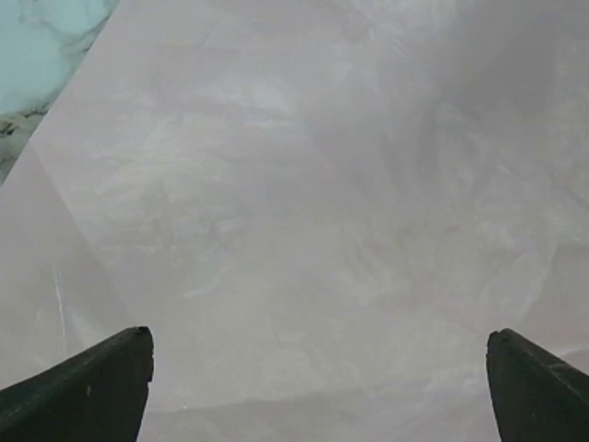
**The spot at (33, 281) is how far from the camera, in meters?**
Around 0.337 m.

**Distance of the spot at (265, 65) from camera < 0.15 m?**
No.

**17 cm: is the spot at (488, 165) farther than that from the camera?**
Yes.

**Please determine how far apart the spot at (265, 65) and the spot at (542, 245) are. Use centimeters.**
Around 15.5 cm.

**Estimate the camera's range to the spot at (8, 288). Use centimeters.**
Around 34.1 cm.

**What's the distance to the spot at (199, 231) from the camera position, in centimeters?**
Around 31.5 cm.

